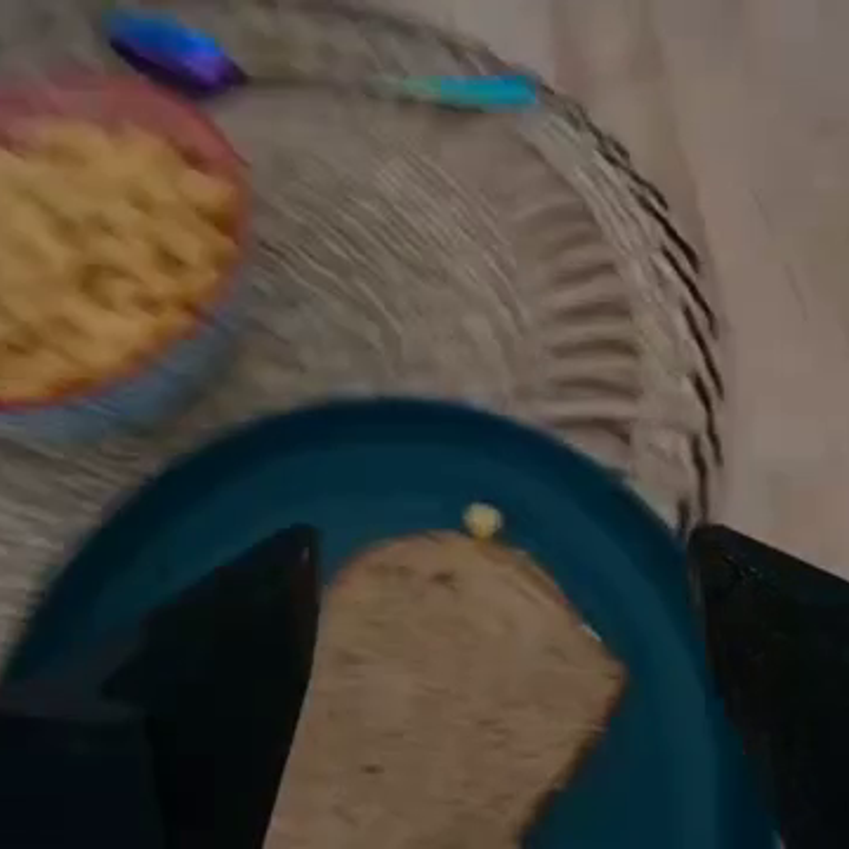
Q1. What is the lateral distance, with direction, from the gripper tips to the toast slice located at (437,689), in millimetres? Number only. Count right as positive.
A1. -13

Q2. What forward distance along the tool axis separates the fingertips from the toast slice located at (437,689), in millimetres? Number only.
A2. 76

